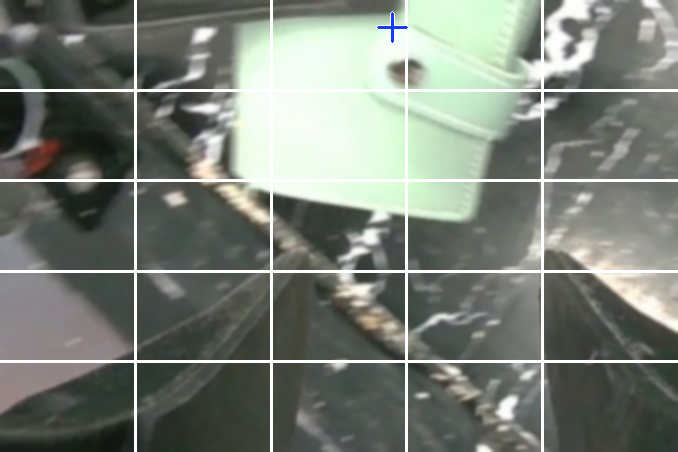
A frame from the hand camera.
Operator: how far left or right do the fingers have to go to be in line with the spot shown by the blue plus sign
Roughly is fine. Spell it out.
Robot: left by one centimetre
